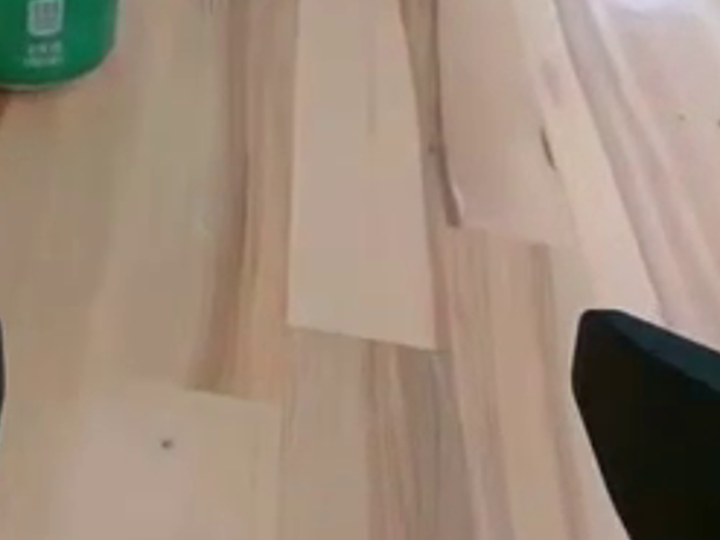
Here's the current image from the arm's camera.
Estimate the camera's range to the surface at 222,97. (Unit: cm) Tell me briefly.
31.7 cm or so.
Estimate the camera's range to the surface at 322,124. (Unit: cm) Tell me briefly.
32.2 cm or so.
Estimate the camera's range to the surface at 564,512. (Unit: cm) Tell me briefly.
24.1 cm or so.
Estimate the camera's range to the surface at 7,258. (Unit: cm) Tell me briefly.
24.5 cm or so.
